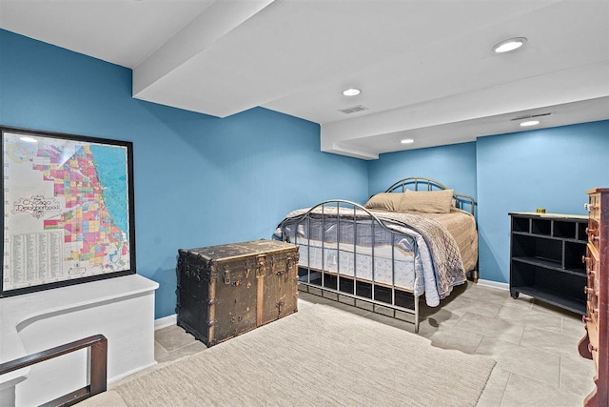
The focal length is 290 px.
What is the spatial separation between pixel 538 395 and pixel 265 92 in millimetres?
2707

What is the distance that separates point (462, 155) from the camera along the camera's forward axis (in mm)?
4406

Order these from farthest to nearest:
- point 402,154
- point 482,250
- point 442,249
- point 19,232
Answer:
1. point 402,154
2. point 482,250
3. point 442,249
4. point 19,232

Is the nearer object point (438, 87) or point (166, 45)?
point (166, 45)

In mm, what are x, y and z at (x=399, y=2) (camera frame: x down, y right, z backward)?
(-911, 430, -1318)

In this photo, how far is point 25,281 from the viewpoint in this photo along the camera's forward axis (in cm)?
195

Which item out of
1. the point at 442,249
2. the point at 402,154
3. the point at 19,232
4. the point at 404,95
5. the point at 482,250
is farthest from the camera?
the point at 402,154

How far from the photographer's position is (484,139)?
152 inches

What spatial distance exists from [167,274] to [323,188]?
2516 mm

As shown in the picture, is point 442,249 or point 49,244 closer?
point 49,244

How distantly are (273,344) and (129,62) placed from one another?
2.53 meters

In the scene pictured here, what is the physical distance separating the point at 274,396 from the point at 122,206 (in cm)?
185

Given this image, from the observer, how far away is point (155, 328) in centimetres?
257

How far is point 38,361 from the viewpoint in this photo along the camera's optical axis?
962 millimetres

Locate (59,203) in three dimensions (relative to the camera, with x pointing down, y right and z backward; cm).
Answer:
(0, -176, -209)

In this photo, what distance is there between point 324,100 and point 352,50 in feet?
5.38

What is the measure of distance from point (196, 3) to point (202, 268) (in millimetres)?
1810

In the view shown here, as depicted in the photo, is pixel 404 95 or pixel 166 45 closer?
pixel 166 45

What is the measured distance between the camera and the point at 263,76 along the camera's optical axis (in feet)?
6.86

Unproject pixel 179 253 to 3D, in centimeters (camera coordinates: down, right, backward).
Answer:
(45, -113, -263)

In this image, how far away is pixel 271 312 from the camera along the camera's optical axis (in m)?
2.67

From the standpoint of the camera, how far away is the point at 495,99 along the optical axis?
9.53 ft

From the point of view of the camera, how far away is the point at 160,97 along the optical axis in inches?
97.6
